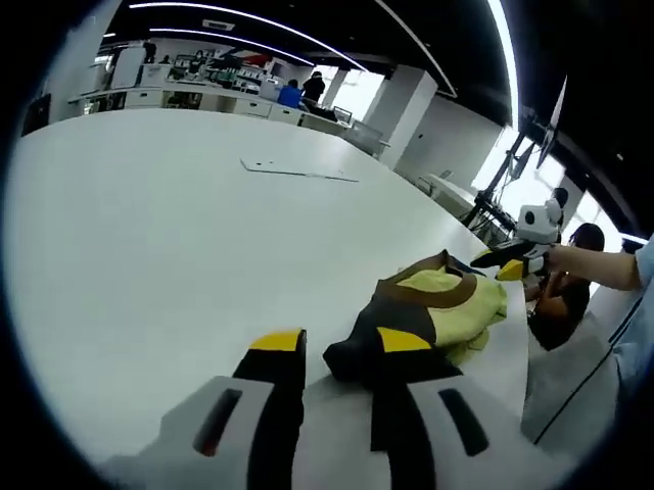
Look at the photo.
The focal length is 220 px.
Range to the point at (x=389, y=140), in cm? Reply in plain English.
The point at (x=389, y=140) has a depth from the camera of 382.0 centimetres.
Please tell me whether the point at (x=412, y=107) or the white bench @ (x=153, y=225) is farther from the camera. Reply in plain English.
Ranking the point at (x=412, y=107) and the white bench @ (x=153, y=225) by depth, the farther comes out as the point at (x=412, y=107).
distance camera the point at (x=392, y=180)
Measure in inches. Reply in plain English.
The camera is separated from the point at (x=392, y=180) by 29.7 inches.
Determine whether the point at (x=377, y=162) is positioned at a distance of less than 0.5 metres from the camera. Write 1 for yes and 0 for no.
0
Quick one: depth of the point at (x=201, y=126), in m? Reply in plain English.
Relative to the camera, the point at (x=201, y=126) sits at a depth of 0.459 metres.
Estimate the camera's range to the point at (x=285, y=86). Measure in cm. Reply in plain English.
The camera is separated from the point at (x=285, y=86) by 200.8 centimetres.
